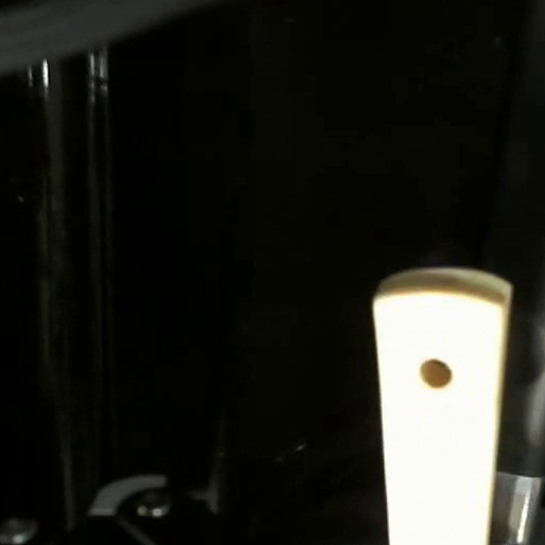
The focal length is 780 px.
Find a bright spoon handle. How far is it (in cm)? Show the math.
Location: (441, 451)
Opposite edges: (382, 437), (499, 437)
Size in the image = 499 - 382 = 117 px
Physical size ≈ 2.5 cm
Depth = focal length × physical size / size in the image = 780 × 2.5 / 117 = 16.7 cm
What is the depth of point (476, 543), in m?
0.185
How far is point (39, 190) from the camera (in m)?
0.328
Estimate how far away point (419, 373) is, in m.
0.163
